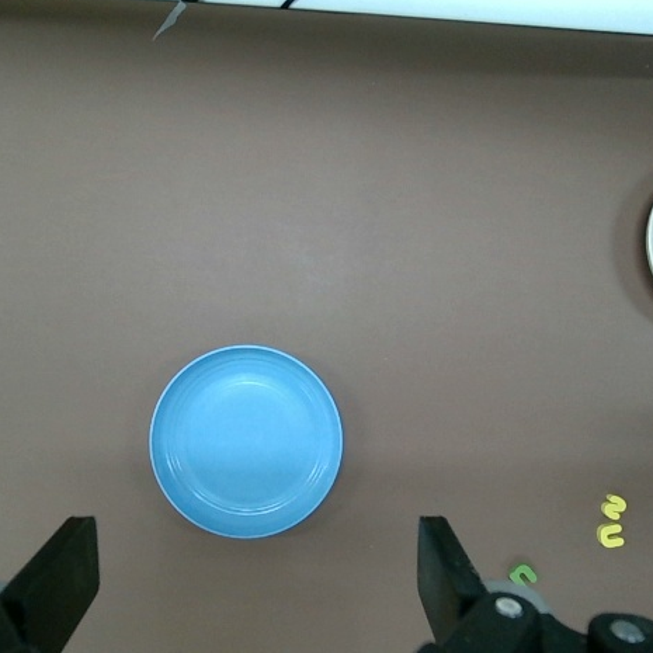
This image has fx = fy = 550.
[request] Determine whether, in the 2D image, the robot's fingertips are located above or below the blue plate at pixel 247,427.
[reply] below
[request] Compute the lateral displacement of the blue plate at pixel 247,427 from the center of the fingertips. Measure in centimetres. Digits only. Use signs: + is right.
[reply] -3.9
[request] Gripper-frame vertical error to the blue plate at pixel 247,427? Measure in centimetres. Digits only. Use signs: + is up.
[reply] -8.5
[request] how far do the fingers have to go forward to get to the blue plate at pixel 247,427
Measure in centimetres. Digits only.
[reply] 40.5
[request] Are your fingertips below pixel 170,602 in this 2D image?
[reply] no
